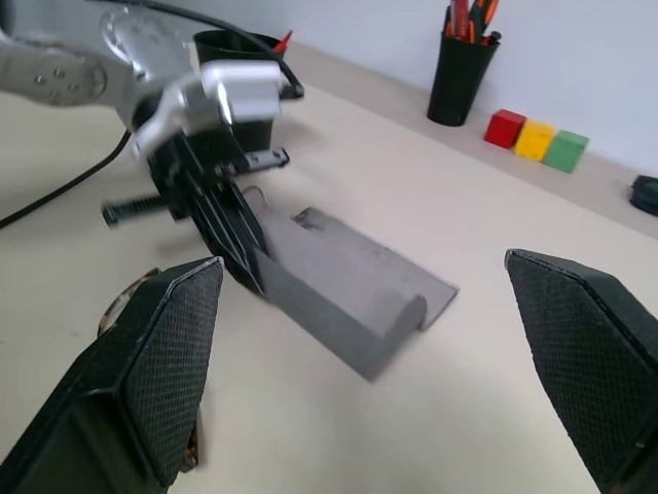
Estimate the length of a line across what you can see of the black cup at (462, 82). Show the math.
True size: about 6.3 cm
Opposite edges: (435, 77), (479, 86)
Size in the image = sqrt((479 - 435)^2 + (86 - 77)^2) = 45 px
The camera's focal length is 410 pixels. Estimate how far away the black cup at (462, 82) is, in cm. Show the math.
Distance from the camera = focal length * true size / size in the image = 410 * 6.3 / 45 = 57.4 cm
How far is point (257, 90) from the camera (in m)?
0.207
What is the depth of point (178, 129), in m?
0.236
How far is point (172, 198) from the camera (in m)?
0.254
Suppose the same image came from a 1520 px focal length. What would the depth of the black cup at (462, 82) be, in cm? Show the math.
Distance from the camera = focal length * true size / size in the image = 1520 * 6.3 / 45 = 212.8 cm
